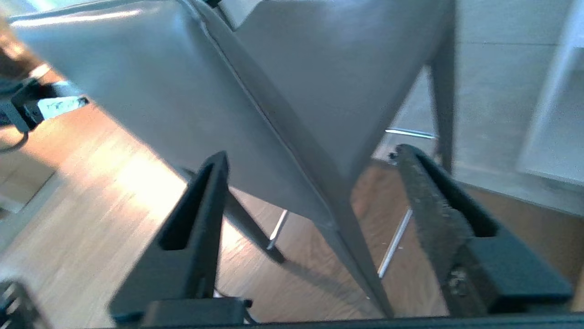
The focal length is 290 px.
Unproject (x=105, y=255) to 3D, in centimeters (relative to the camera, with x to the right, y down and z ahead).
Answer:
(-76.3, 35.9, 118.3)

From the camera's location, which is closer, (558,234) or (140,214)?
(558,234)

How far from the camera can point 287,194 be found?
1.050 feet

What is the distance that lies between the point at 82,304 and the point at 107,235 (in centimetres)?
27.1

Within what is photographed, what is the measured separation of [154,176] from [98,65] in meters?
1.158

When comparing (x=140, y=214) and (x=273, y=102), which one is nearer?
(x=273, y=102)

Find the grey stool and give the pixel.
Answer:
(173, 92)

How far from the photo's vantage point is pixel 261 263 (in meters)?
0.896

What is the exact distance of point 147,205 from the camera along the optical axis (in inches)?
49.23

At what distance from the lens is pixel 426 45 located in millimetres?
423

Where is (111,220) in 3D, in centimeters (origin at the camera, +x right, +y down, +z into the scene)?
(-80.5, 23.9, 128.6)

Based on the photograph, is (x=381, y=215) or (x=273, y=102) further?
(x=381, y=215)

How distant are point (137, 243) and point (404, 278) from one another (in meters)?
0.997

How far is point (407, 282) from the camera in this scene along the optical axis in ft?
2.252

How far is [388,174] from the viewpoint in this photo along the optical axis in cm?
87.4

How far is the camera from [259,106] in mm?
215

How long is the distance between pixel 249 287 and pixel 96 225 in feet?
2.896

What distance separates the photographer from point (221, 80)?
0.205m
